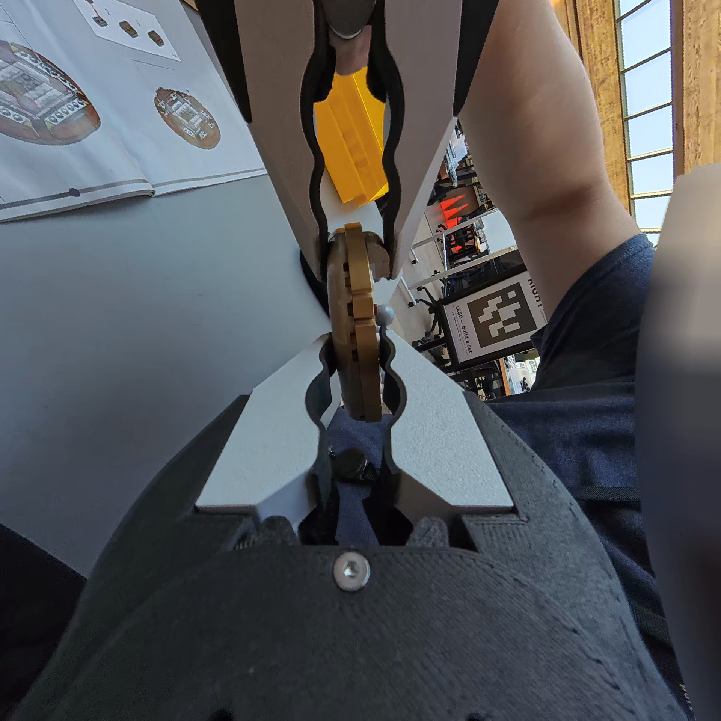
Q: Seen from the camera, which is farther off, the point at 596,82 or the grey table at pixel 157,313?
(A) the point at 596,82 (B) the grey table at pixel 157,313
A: A
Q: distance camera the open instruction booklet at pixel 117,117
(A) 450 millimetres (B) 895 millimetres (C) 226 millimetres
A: C
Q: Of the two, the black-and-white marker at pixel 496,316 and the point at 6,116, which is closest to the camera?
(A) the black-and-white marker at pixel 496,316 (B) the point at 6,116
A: B
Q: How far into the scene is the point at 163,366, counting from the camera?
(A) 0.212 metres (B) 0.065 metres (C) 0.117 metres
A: A
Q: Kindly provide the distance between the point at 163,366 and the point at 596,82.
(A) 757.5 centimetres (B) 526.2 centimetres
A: A
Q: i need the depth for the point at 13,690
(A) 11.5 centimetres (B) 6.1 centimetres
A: A
